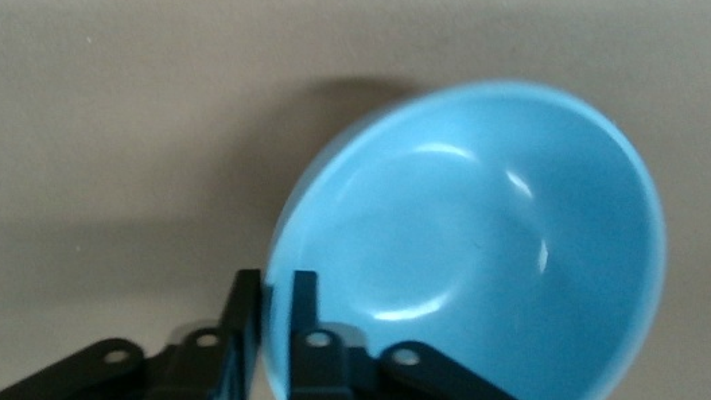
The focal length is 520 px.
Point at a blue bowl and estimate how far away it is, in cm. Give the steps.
Pixel: (480, 221)
Endpoints: (275, 237), (665, 263)
Size in the image = √((665 − 275)² + (263 − 237)²) = 391 px
Actual size ≈ 13.2 cm
Depth = focal length × actual size / size in the image = 520 × 13.2 / 391 = 17.6 cm
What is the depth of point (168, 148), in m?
0.189
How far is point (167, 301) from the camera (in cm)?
20.5
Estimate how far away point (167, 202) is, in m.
0.194
